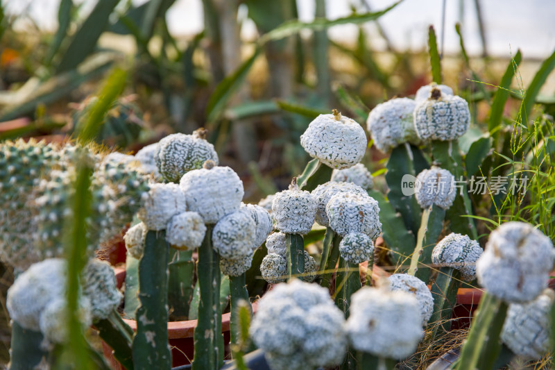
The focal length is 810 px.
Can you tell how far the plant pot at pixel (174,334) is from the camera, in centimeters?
76.9cm
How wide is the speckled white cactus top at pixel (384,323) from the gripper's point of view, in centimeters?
5.4cm
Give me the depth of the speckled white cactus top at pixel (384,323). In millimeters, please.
558mm
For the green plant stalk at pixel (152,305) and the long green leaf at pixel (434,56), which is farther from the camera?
the long green leaf
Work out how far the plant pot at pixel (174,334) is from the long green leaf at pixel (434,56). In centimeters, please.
44.6cm
